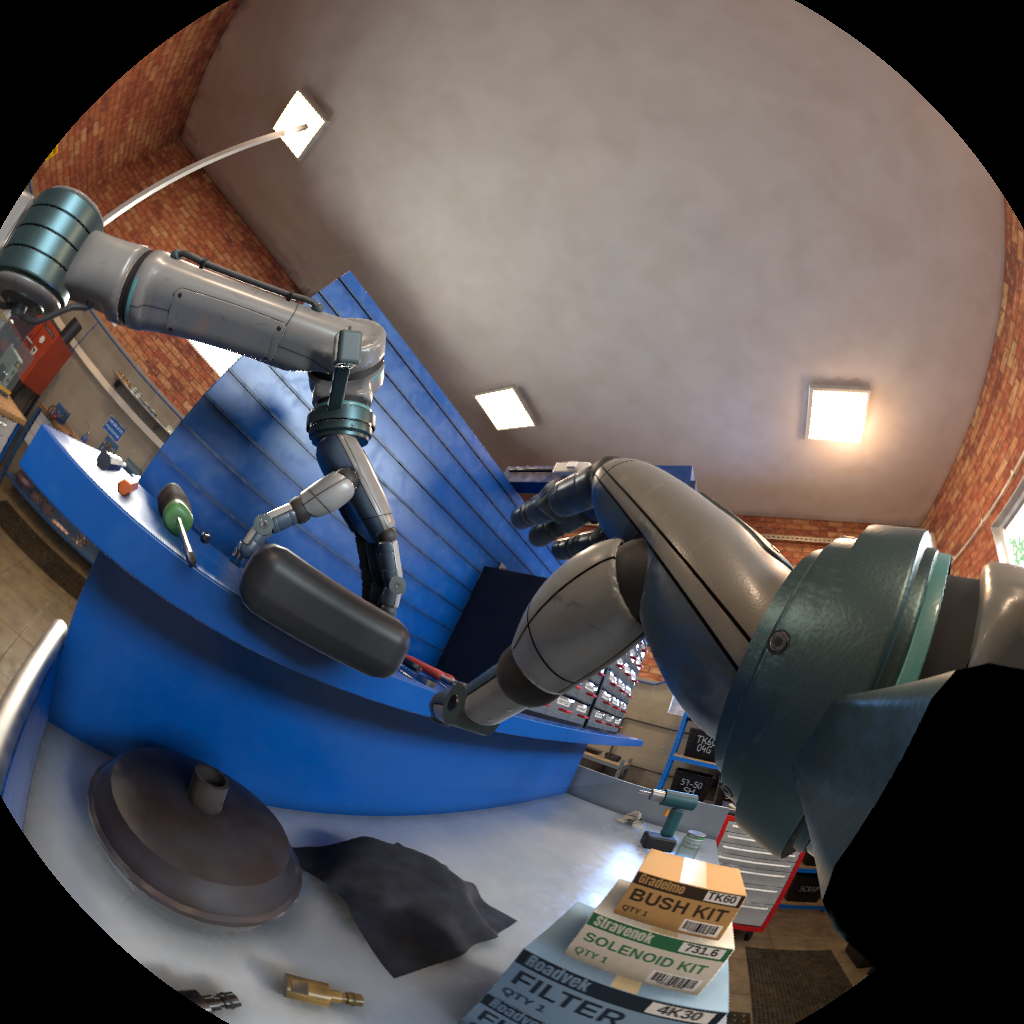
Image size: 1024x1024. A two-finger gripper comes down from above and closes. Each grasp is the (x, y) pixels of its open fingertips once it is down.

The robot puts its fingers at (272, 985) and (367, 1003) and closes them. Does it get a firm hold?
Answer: Yes

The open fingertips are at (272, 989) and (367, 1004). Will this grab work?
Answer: Yes

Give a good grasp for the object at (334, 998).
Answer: [[275, 984], [366, 1007]]

